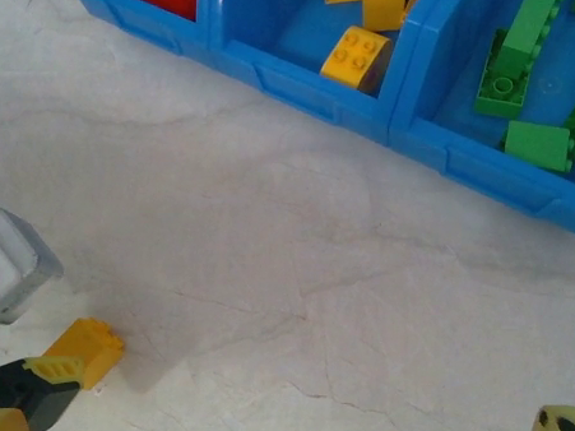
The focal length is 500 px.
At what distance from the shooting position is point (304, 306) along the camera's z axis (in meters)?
0.356

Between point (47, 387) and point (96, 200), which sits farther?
point (96, 200)

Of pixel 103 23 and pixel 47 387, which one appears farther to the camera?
pixel 103 23

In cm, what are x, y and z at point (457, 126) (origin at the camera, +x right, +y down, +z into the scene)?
(12.8, -6.6, 38.5)

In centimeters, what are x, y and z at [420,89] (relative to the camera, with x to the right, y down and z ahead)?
(8.1, -7.7, 31.5)

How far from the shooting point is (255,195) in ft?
1.296

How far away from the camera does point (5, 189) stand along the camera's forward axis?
435mm

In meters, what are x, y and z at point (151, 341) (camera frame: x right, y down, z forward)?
(-0.101, 0.093, 0.364)

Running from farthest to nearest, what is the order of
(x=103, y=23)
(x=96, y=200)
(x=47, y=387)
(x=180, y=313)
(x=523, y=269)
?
1. (x=103, y=23)
2. (x=96, y=200)
3. (x=180, y=313)
4. (x=523, y=269)
5. (x=47, y=387)

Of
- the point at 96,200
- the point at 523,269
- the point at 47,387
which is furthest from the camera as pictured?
the point at 96,200

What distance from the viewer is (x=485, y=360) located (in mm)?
325

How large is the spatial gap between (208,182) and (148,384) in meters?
0.162

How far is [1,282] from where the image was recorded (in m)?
0.214

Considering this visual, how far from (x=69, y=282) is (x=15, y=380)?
15.5 centimetres

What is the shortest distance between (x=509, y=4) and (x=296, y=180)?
22.3 cm

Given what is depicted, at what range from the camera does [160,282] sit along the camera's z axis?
14.98 inches

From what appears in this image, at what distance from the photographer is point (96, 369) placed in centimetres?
34.4

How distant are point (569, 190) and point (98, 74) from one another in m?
0.397

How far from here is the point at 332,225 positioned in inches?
14.81

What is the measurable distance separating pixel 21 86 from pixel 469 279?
0.436 m

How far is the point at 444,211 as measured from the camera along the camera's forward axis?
14.46 inches

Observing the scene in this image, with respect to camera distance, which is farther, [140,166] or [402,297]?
[140,166]

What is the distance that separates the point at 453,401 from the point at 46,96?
16.98 inches
